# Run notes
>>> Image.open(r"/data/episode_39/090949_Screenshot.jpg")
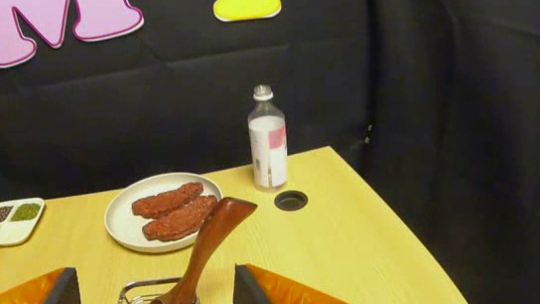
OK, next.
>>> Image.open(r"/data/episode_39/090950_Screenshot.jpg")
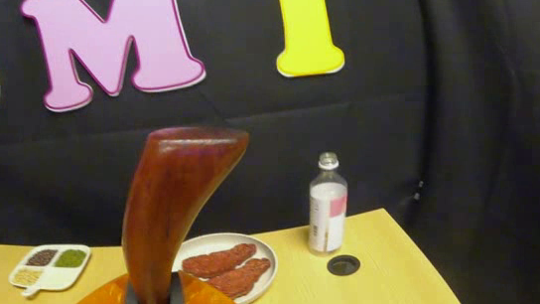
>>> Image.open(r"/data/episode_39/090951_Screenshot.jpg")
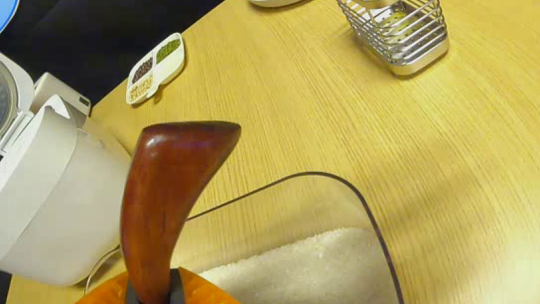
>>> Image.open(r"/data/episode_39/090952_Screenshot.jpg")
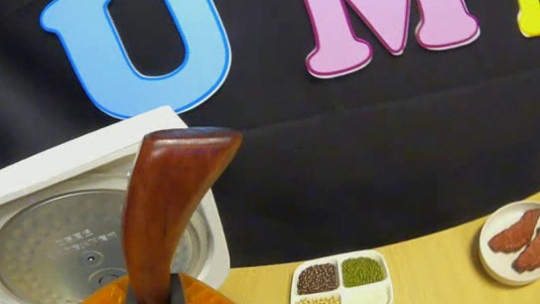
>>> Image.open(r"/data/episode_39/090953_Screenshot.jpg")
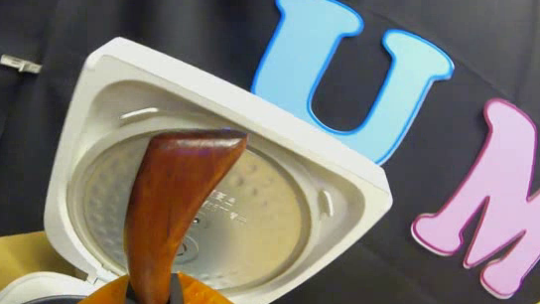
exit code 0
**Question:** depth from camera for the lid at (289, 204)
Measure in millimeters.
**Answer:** about 203 mm

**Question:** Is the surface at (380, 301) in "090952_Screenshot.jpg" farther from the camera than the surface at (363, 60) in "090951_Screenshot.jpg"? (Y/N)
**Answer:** Y

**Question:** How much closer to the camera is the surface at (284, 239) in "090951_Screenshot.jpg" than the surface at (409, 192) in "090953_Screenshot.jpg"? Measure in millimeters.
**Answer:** 229 mm

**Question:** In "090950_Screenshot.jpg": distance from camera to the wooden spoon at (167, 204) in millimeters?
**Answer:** about 95 mm

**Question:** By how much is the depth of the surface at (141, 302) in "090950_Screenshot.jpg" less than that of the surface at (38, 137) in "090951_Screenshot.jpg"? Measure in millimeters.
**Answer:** 128 mm

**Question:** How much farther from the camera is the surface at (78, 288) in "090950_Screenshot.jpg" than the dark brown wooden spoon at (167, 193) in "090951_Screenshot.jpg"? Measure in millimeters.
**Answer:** 345 mm

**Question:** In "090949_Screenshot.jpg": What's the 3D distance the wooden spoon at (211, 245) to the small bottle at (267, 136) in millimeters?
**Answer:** about 261 mm

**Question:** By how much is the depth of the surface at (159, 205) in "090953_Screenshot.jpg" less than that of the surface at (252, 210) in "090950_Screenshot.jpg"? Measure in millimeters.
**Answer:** 634 mm

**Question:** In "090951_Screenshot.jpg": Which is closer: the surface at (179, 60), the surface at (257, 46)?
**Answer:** the surface at (257, 46)

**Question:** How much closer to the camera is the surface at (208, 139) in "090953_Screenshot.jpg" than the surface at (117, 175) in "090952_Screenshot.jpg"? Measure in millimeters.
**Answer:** 84 mm

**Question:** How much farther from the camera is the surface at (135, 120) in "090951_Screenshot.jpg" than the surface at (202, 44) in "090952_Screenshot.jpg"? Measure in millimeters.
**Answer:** 77 mm

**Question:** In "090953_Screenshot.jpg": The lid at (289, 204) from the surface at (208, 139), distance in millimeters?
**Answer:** about 117 mm

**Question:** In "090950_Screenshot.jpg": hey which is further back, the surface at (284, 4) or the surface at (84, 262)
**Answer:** the surface at (284, 4)

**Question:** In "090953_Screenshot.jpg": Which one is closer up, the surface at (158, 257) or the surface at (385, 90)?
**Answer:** the surface at (158, 257)

